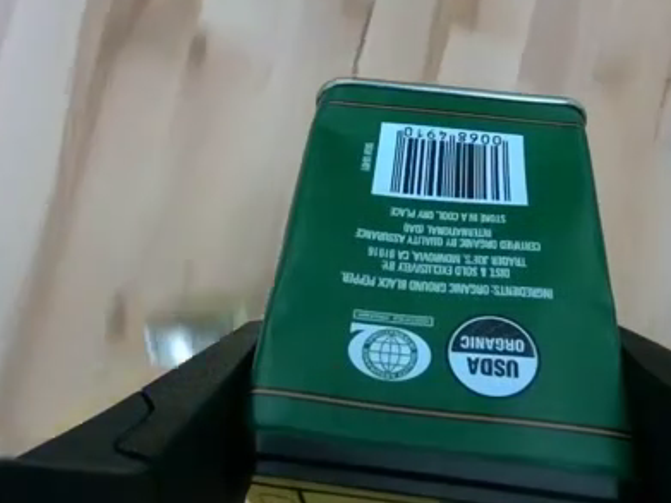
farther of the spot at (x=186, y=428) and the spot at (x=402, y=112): spot at (x=402, y=112)
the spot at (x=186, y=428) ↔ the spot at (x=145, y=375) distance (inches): 9
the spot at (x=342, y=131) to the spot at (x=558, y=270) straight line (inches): 2
